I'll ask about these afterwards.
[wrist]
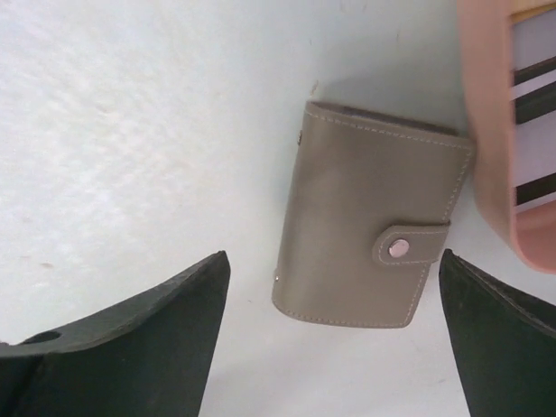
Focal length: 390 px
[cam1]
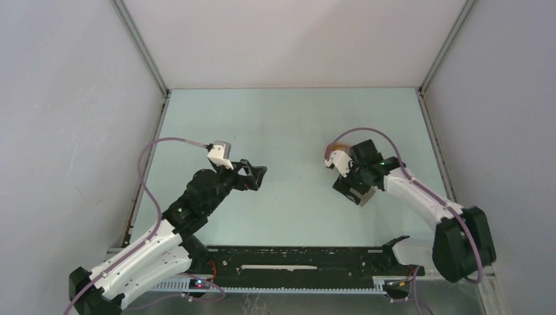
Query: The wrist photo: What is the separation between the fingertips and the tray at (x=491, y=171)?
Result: 8.1 cm
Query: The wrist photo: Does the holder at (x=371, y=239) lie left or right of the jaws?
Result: right
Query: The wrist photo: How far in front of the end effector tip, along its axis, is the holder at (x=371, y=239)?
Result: 2.2 cm
